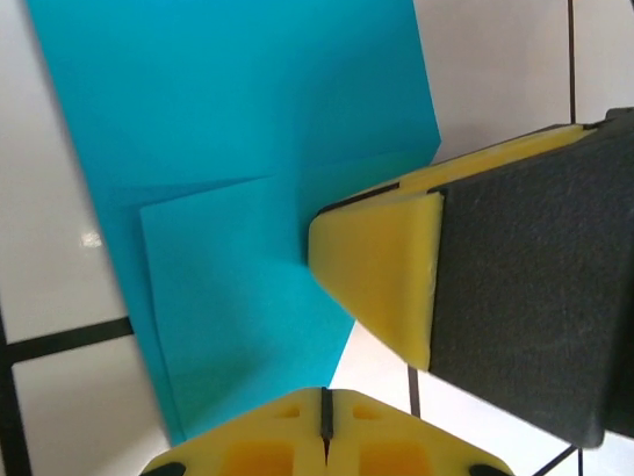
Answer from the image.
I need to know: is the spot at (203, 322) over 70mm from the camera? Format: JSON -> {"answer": true}
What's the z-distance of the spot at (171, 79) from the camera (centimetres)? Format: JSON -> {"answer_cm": 9.5}
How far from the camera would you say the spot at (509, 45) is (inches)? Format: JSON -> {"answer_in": 6.3}
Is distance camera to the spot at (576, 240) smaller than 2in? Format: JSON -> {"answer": false}
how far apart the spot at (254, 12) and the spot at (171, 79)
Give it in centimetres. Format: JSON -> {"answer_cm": 2.6}
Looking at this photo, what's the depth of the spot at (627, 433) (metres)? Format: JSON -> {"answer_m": 0.085}
